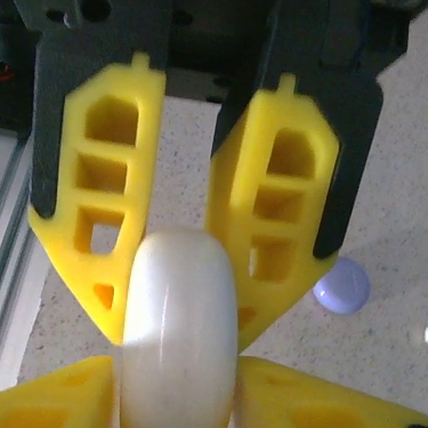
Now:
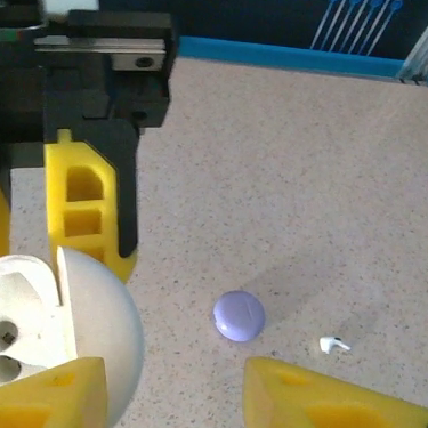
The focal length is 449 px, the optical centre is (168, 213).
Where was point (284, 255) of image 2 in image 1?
[400, 227]
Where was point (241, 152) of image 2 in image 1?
hidden
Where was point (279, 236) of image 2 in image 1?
[397, 206]
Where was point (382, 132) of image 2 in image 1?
out of view
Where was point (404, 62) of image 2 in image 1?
out of view
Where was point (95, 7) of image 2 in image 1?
out of view
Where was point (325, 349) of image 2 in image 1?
out of view
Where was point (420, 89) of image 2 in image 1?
out of view
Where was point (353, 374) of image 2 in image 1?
out of view
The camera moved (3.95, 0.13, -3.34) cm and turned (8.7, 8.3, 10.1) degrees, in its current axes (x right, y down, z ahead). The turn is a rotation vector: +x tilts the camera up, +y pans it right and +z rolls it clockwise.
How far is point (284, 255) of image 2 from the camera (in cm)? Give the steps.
Match in image 1: (400, 227)
Lens distortion: small
With the camera's turn undone = (400, 227) rotated by (-8.7, -8.3, -10.1) degrees = (330, 259)
Shift in x = 330 - 284 = 46 px
Pixels from centre = 330 - 168 = 162 px
Depth = (focal length × move right - pixels from centre × move ahead) / shift = (449 × 3.95 - 162 × (-3.34)) / 46 = (1773.55 - (-541.08)) / 46 = 2314.63 / 46 = 50.3 cm
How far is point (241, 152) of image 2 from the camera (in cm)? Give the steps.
Match in image 1: hidden, so can't triangulate
Estimated depth ≈ 58.1 cm
